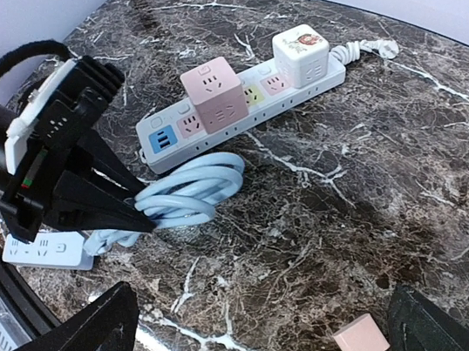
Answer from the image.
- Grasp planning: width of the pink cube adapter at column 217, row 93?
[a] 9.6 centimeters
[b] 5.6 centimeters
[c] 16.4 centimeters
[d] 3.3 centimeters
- b
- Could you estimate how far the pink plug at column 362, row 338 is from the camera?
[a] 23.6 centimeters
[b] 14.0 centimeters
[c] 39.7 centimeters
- a
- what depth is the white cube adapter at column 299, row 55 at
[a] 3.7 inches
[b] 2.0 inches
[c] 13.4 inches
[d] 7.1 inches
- c
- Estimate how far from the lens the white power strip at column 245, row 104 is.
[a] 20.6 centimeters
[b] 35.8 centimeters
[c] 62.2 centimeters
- b
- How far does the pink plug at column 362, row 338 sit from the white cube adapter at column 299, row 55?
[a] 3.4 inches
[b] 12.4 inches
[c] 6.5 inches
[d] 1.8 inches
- b
